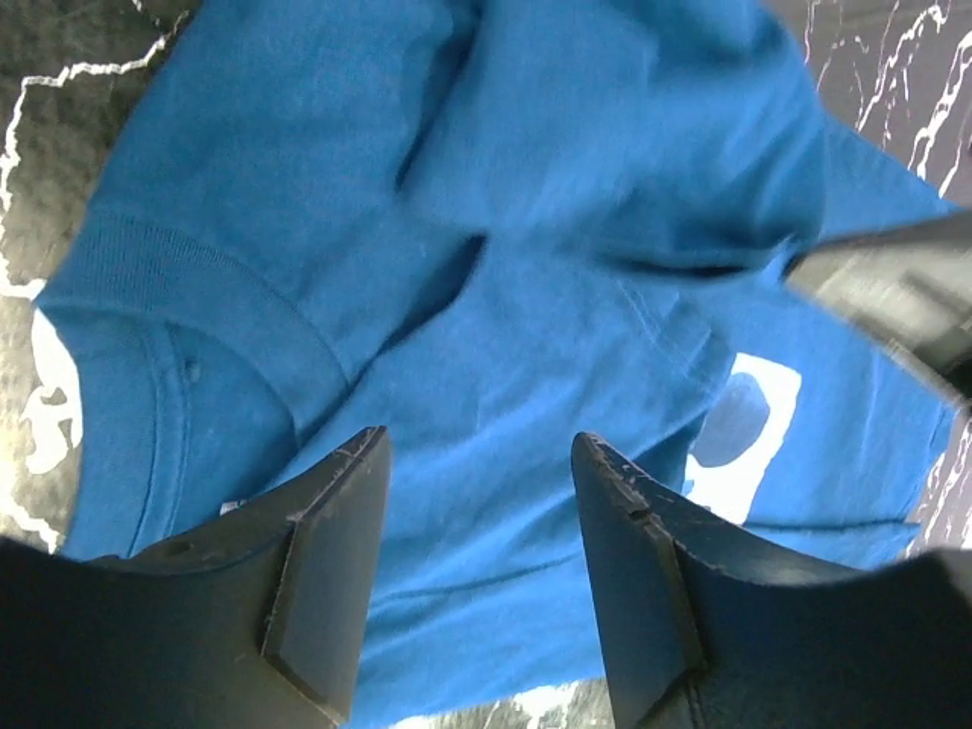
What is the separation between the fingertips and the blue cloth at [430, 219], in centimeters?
8.3

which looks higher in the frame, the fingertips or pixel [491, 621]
the fingertips

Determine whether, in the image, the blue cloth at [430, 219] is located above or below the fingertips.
above

